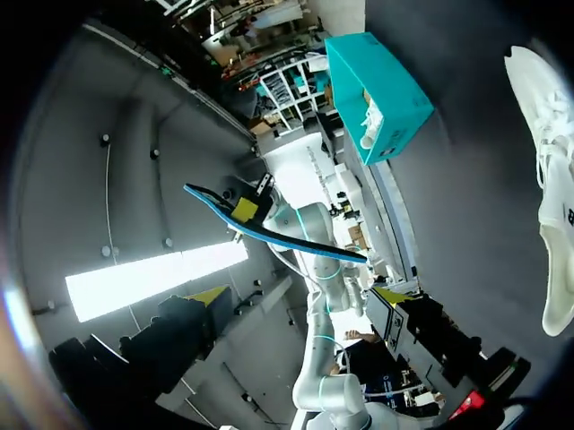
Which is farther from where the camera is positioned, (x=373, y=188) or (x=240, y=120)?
(x=240, y=120)

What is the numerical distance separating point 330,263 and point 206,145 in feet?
14.326

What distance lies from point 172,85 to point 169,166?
1557mm

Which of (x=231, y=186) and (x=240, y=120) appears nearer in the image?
(x=231, y=186)

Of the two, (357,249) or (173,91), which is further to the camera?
(357,249)

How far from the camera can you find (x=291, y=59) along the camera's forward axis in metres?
2.335

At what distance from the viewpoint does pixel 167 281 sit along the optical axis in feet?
4.019

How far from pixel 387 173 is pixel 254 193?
2.404ft

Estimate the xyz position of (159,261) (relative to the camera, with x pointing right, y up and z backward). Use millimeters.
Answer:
(-1177, -338, -1213)

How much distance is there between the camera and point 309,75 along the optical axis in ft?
10.143

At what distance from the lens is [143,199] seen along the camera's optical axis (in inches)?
76.08

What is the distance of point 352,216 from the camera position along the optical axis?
3.929 m

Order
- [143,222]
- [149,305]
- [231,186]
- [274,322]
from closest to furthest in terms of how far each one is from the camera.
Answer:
[231,186] < [149,305] < [143,222] < [274,322]

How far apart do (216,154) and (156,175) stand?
7.211 feet

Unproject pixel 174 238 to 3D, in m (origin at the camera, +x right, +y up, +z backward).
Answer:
(-1.910, -0.277, -2.373)

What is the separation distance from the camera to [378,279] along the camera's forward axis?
3801 millimetres

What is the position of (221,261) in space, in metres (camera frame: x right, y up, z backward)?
(-0.946, -0.482, -2.054)

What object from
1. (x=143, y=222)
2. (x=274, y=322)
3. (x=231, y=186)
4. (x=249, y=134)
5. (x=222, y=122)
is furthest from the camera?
(x=249, y=134)

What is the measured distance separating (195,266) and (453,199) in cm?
198.1

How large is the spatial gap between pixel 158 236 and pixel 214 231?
1372 millimetres

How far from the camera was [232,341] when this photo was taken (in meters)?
2.181

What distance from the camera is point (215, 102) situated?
3122 mm

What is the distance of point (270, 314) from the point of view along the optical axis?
4.114 m
